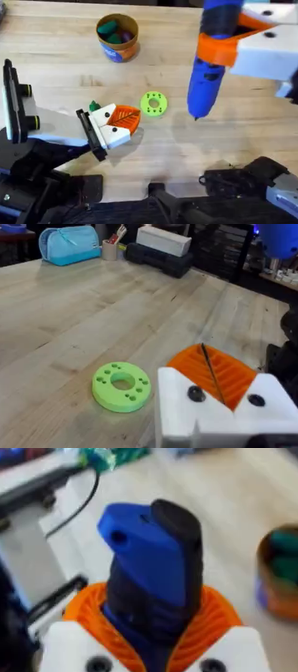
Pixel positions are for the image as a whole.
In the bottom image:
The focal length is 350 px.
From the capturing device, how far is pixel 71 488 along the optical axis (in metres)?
0.900

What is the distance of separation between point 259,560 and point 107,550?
0.319m

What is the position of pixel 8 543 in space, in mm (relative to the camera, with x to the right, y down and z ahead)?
(-153, -17, 377)

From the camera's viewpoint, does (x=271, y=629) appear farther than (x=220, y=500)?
No

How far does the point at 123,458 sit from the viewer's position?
94.9 centimetres

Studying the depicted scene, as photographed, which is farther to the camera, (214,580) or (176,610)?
(214,580)

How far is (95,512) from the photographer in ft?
2.704

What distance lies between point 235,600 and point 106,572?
257 mm

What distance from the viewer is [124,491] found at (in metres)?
0.864

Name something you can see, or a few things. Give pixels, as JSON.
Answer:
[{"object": "blue screwdriver", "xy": [151, 562]}]

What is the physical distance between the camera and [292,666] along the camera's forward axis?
0.533m

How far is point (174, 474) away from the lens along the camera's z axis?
0.891 m

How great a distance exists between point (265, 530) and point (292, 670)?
308 millimetres

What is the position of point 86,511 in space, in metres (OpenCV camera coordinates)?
(-0.149, -0.115, 0.831)

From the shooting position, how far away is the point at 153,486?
2.835 ft

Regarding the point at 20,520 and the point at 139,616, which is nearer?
the point at 139,616

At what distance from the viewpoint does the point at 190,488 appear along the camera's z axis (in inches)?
33.35

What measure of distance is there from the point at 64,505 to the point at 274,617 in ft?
1.795
